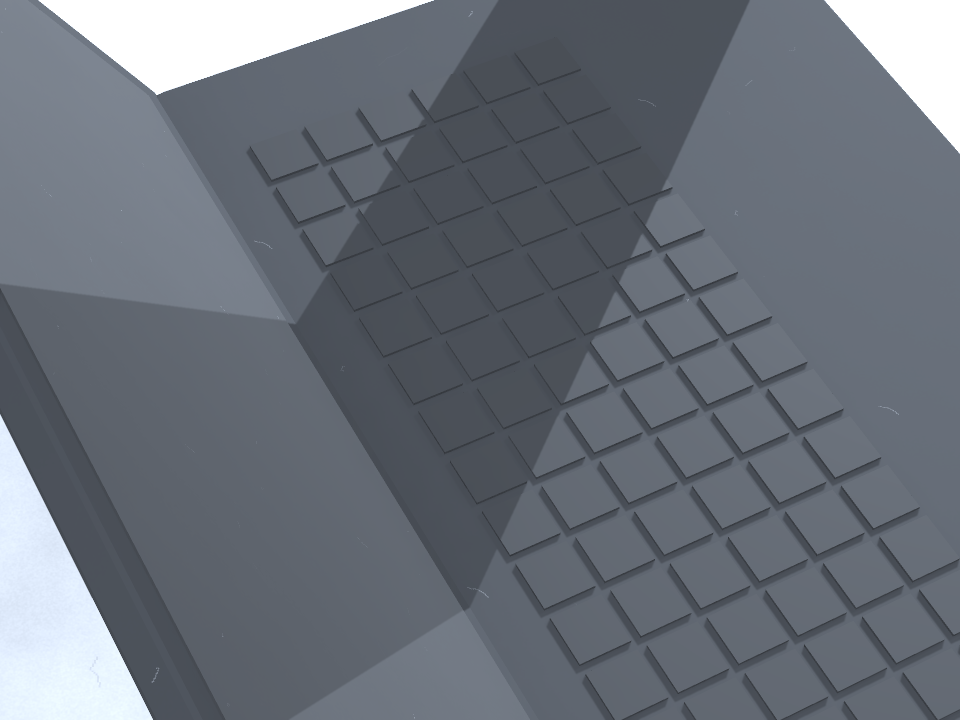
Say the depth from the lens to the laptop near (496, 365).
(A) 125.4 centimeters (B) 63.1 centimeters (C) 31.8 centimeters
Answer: B
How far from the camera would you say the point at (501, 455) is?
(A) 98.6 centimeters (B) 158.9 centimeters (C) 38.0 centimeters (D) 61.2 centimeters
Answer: D
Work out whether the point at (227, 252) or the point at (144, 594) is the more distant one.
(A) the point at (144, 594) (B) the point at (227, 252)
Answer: B
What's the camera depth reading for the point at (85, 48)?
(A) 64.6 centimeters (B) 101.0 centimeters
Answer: A
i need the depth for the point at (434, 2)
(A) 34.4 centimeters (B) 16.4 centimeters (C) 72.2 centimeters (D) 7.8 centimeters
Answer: C
